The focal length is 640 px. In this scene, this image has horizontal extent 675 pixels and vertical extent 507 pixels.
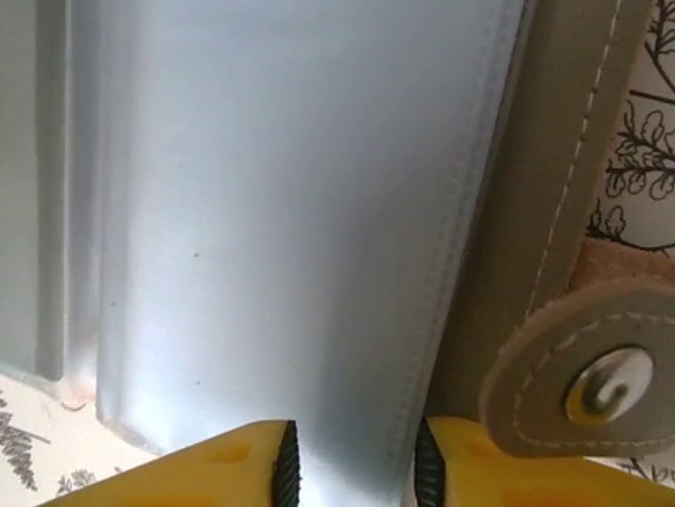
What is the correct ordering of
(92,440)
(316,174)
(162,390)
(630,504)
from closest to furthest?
(630,504), (316,174), (162,390), (92,440)

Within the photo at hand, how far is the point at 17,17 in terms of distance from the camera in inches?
3.84

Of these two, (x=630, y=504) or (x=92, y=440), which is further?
(x=92, y=440)

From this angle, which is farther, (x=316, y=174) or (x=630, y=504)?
(x=316, y=174)

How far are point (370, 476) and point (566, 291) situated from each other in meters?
0.042

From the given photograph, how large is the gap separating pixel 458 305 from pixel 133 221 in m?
0.054

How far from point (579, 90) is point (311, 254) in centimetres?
4.1

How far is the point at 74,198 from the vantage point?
0.360 ft

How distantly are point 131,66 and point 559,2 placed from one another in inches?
2.40

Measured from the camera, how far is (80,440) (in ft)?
0.474

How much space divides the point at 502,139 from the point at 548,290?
0.065ft

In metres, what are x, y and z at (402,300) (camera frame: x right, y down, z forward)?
(0.009, 0.006, 0.086)

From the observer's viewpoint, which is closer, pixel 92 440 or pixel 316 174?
pixel 316 174

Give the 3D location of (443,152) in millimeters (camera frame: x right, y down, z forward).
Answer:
(13, -12, 78)

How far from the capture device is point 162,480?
0.074 meters

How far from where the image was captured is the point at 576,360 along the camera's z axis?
73mm

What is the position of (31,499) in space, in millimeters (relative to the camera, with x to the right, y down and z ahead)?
(-73, 59, 158)

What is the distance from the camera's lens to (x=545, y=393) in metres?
0.074

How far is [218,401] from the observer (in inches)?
4.24

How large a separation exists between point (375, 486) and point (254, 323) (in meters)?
0.031

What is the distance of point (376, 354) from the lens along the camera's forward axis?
9.0 centimetres

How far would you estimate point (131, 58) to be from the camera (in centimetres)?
9.3

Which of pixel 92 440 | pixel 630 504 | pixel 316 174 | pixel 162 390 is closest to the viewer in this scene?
pixel 630 504
